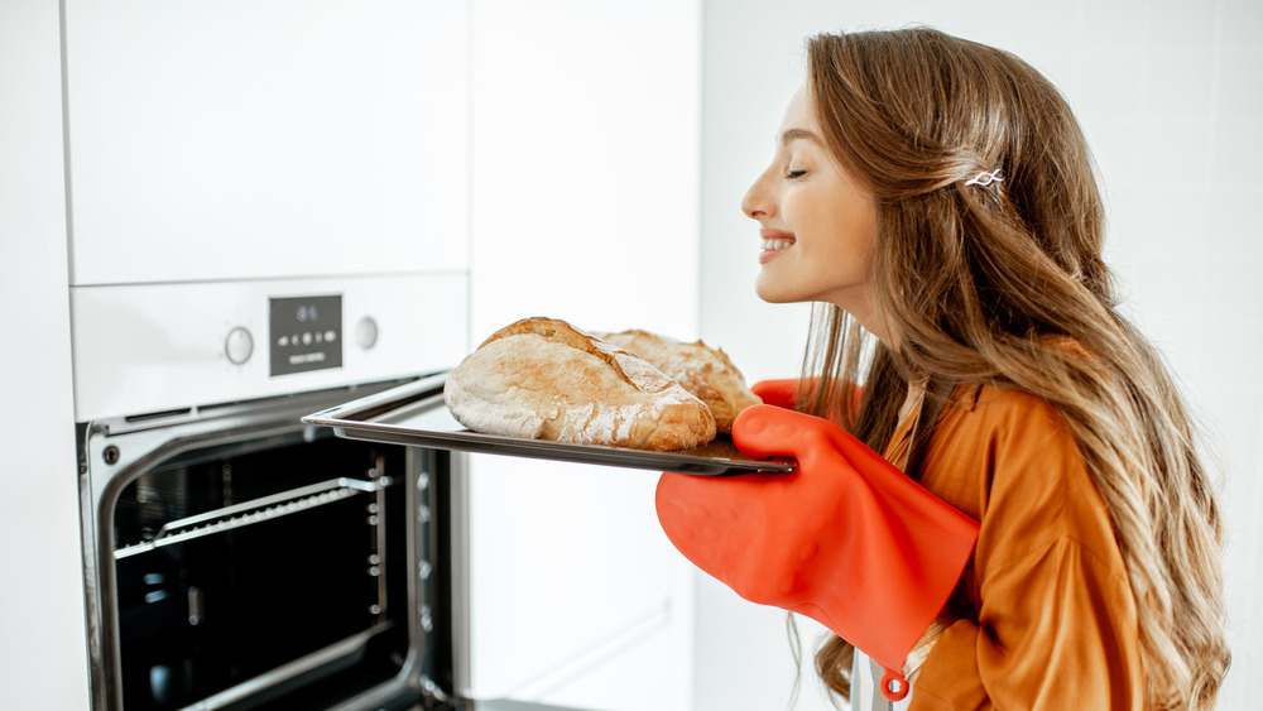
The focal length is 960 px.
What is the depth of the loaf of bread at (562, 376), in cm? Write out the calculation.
Edges: (442, 391), (716, 424)
Physical span ≈ 23.7 cm
Span in pixels = √((716 − 442)² + (424 − 391)²) = 276 px
Distance from the camera = focal length × physical span / span in pixels = 960 × 23.7 / 276 = 82.4 cm
